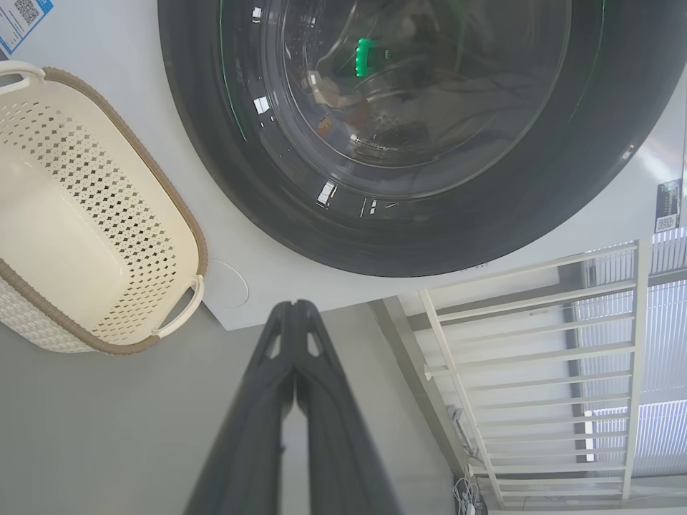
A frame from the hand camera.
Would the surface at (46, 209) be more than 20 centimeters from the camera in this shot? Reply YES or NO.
YES
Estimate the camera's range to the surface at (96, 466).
38 centimeters
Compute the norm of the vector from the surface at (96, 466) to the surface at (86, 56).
47 centimeters
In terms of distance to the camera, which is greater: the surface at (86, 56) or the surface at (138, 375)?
the surface at (138, 375)
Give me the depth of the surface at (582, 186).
34 centimeters
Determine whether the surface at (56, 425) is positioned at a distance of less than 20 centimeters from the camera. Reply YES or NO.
NO
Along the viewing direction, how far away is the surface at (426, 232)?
39 centimeters
